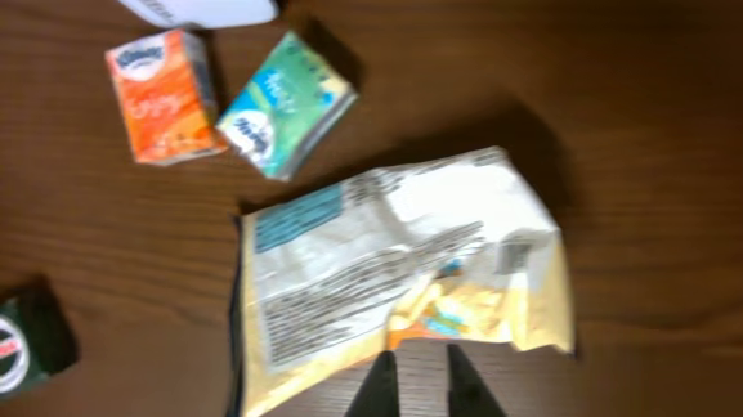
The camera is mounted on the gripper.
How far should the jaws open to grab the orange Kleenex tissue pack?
~5.6 cm
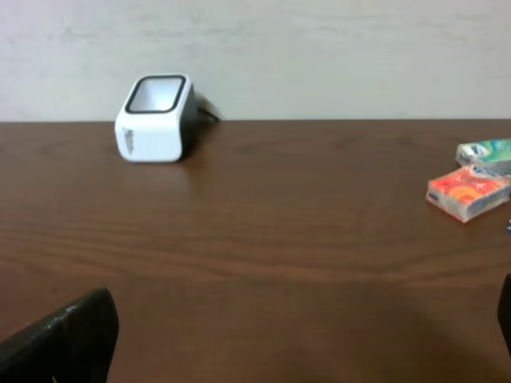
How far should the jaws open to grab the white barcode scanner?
~10.7 cm
